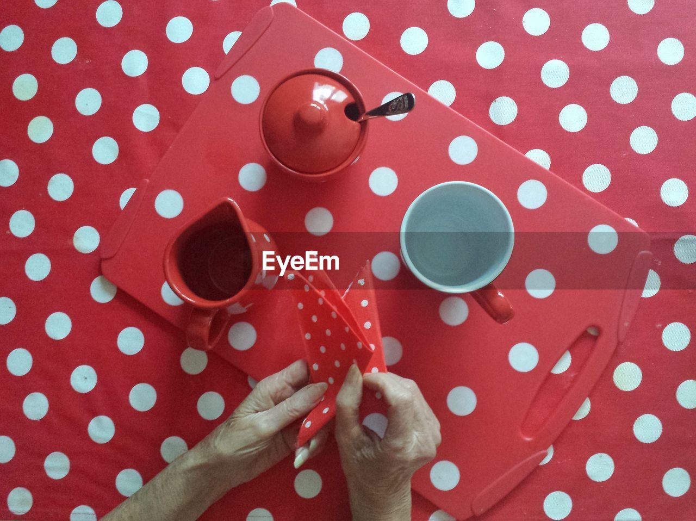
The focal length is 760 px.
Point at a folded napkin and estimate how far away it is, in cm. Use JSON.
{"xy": [335, 335], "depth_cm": 59.3}
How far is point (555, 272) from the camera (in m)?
0.68
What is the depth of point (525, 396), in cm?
67.8
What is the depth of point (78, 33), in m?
0.71
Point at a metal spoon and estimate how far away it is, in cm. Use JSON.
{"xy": [391, 107], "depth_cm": 57.9}
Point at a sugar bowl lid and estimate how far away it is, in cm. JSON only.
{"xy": [312, 122], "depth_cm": 57.6}
